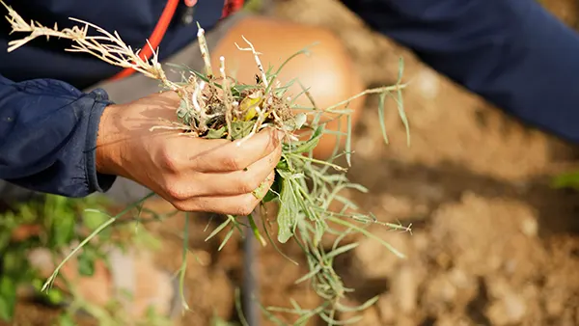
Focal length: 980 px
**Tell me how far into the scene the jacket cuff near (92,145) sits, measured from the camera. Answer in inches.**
31.2 inches or so.

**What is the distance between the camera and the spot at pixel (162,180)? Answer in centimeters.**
It's 74.6 centimeters away.

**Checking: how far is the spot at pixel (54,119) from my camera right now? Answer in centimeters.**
Approximately 79.8 centimeters.

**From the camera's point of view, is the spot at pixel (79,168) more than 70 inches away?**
no

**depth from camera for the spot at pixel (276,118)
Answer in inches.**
Looks like 28.5 inches.

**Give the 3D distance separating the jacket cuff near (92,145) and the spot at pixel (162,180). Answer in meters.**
About 0.083 meters, straight-line.

